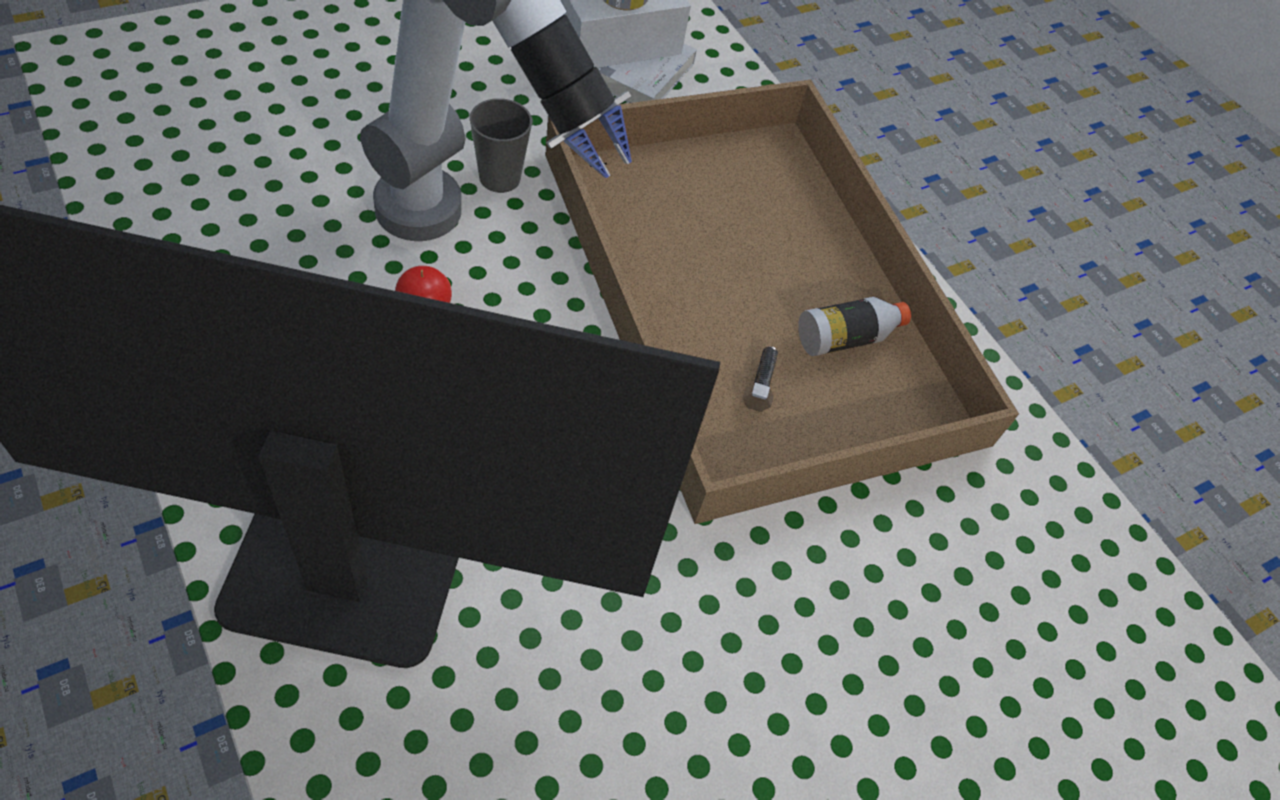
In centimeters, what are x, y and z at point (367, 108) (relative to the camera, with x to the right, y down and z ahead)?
(-38.6, -41.3, 144.1)

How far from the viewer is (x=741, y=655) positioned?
106.3 centimetres

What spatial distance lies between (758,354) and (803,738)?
476 mm

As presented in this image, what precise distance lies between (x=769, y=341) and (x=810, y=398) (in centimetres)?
9.5

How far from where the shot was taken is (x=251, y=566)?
1.04 metres

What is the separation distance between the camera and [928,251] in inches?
99.44

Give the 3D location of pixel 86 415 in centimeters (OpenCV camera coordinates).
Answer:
(-46.8, 1.3, 86.0)

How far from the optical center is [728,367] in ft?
4.15

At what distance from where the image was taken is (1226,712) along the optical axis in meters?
1.10

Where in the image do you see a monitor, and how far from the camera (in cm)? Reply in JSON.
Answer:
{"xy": [340, 427], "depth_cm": 80.2}

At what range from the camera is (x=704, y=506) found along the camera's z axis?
1108 mm

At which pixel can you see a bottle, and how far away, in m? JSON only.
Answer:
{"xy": [850, 324], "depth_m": 1.259}

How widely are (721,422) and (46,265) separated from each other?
2.419 feet

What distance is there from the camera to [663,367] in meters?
0.67

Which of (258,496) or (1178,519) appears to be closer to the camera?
(258,496)

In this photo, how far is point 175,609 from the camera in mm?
1793

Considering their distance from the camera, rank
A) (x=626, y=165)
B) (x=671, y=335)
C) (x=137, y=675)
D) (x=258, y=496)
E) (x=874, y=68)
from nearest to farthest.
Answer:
(x=258, y=496)
(x=671, y=335)
(x=626, y=165)
(x=137, y=675)
(x=874, y=68)

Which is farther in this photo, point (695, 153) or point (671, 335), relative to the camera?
point (695, 153)
